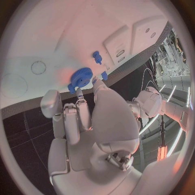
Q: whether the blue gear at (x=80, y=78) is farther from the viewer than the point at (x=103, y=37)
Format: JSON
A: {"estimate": true}
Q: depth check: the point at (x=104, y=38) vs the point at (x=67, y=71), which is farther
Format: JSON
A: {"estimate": "point at (x=67, y=71)"}
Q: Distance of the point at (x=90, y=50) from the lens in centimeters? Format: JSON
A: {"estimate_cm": 8.4}
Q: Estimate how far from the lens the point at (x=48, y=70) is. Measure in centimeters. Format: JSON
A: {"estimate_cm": 6.8}
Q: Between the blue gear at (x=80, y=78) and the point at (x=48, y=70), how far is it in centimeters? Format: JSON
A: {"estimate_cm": 7.2}
